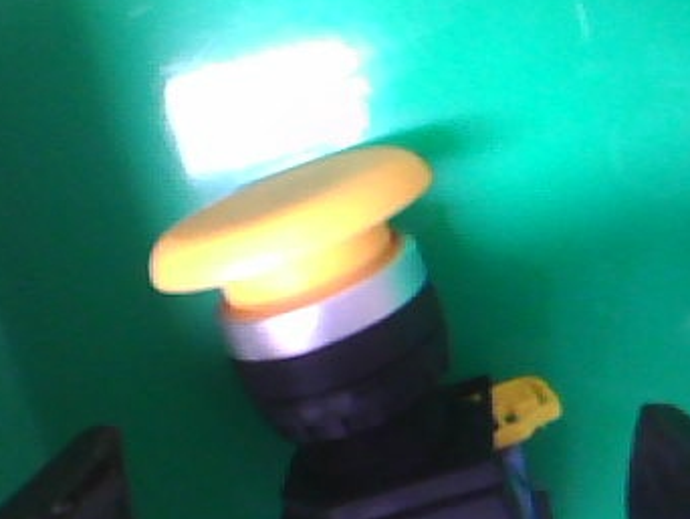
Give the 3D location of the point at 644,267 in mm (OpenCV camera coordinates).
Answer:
(44, 1, 146)

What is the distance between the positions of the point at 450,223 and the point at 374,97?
0.022 metres

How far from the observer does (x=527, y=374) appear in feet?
0.488

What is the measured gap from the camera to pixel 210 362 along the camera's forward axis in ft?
0.498

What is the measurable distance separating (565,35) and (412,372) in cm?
5.2

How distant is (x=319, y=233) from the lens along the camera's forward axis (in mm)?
116

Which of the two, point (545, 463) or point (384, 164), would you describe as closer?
point (384, 164)

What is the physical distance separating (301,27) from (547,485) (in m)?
0.078

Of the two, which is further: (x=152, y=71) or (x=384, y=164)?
(x=152, y=71)

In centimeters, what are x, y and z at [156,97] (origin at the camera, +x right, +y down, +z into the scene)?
(-2.7, -2.3, 14.4)

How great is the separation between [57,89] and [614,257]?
3.34 inches

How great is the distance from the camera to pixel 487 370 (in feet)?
0.490

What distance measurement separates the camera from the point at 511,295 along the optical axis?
148mm

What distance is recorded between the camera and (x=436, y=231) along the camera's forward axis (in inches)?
5.75

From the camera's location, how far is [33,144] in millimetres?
146

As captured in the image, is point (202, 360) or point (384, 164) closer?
point (384, 164)

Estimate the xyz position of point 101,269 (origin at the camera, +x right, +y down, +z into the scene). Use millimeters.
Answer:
(-36, 1, 150)

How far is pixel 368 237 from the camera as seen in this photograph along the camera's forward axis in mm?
123

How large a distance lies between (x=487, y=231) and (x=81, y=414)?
0.068m

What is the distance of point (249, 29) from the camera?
14.1 cm
